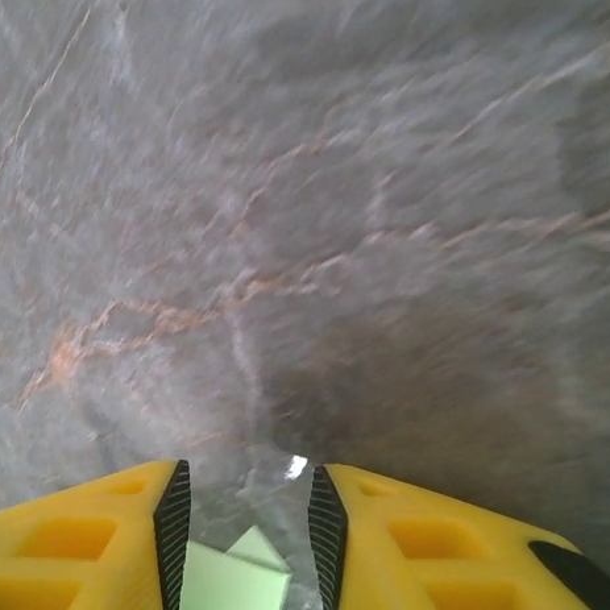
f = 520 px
Q: How much up or down, in tool terms, separates the jaws' aim from the paper at (245, 577) (centimeters)?
A: down by 3cm
